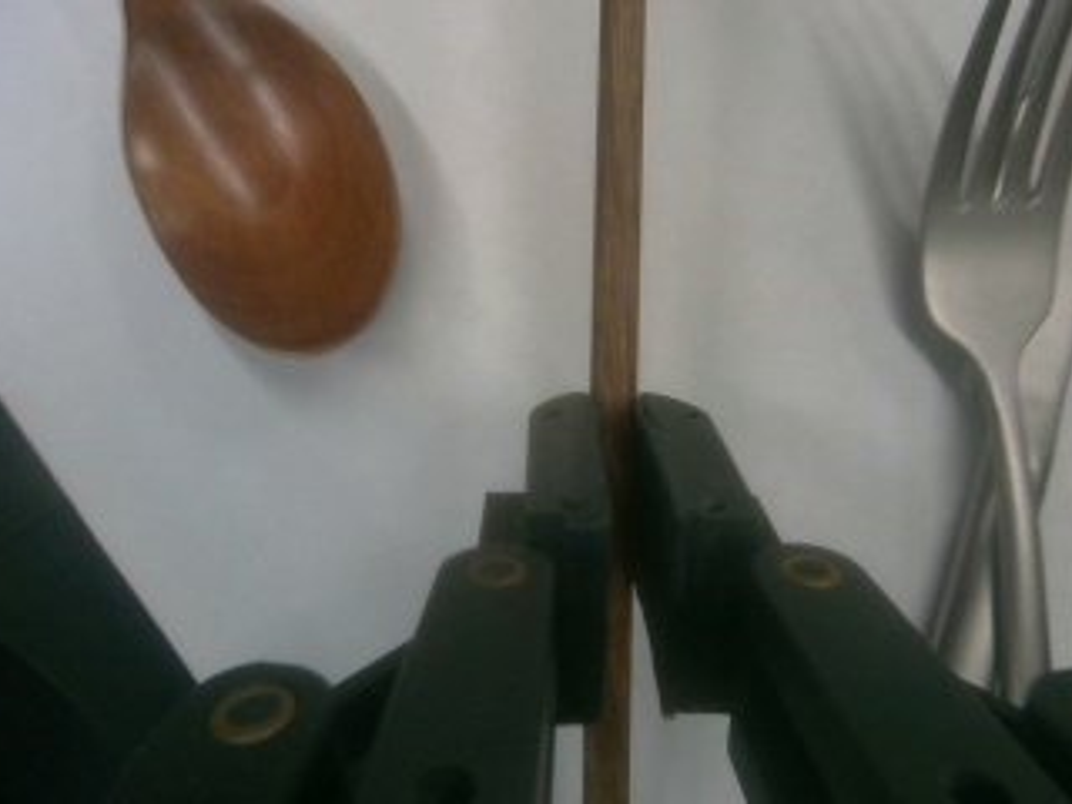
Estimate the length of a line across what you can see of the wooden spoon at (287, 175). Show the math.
Physical span ≈ 4.1 cm
Endpoints: (132, 175), (390, 175)
Apparent span = 390 - 132 = 258 px
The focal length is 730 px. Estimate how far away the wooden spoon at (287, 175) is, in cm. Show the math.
Depth = focal length * physical span / apparent span = 730 * 4.1 / 258 = 11.6 cm
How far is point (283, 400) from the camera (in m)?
0.134
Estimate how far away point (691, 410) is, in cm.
9.3
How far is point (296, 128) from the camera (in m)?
0.115
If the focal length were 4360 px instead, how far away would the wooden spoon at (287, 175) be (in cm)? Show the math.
Depth = focal length * physical span / apparent span = 4360 * 4.1 / 258 = 69.3 cm
